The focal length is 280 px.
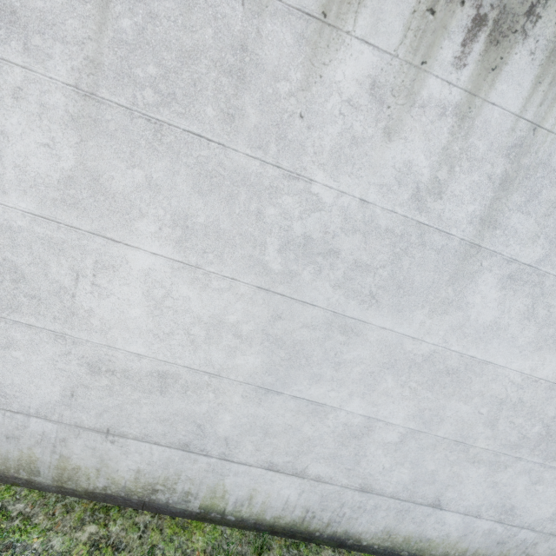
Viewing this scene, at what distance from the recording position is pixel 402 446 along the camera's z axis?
13.7 feet

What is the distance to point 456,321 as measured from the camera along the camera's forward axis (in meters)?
3.65

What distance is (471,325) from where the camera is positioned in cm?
368

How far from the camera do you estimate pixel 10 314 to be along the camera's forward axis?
10.8 feet

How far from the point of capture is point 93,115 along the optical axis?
2.80 m

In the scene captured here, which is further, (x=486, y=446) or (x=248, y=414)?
(x=486, y=446)

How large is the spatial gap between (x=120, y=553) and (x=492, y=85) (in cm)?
721

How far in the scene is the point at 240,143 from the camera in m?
2.94

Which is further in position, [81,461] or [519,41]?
[81,461]

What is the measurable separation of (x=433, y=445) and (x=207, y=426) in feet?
11.1

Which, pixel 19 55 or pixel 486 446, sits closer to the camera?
pixel 19 55

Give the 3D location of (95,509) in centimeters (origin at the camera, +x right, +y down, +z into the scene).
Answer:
(-266, 337, 405)

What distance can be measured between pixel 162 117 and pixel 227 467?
464 cm

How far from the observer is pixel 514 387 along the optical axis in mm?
3992

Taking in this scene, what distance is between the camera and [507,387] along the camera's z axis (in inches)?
157

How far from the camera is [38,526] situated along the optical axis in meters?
3.67

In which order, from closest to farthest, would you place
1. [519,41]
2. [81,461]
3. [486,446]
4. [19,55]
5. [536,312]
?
[19,55] < [519,41] < [536,312] < [81,461] < [486,446]

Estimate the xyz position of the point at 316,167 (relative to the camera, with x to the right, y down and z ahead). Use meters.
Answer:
(0.42, -1.21, 3.04)

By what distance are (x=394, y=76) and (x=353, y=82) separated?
0.43m

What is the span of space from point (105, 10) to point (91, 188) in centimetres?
162

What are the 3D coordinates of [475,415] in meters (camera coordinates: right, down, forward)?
(2.91, 2.03, 4.09)

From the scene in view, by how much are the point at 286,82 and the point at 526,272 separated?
12.1 ft

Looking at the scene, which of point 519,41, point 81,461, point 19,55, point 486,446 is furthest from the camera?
point 486,446
